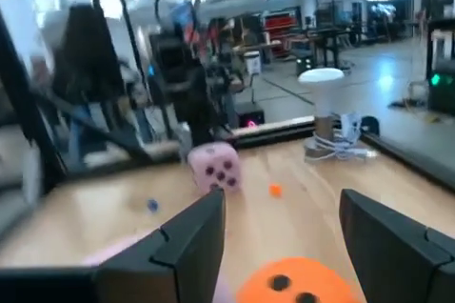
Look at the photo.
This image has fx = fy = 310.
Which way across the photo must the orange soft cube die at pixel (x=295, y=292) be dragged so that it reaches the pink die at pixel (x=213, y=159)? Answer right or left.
left
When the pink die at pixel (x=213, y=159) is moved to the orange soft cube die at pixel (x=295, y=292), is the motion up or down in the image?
down
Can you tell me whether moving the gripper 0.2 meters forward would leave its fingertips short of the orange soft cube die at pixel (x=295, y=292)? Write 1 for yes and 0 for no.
0
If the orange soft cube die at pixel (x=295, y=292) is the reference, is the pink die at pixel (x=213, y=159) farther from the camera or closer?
farther
